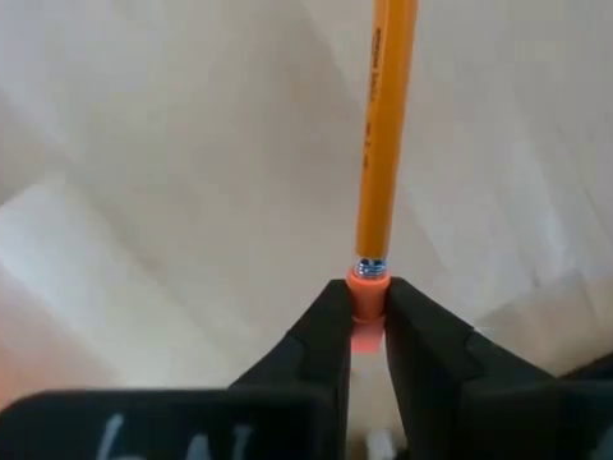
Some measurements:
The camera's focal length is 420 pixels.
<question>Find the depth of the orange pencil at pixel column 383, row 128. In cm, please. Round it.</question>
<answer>8 cm</answer>
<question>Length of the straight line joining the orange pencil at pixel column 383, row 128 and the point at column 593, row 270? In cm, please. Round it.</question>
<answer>14 cm</answer>
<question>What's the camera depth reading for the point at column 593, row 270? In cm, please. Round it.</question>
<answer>17 cm</answer>
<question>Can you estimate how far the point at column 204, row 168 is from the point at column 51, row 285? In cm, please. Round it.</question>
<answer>8 cm</answer>
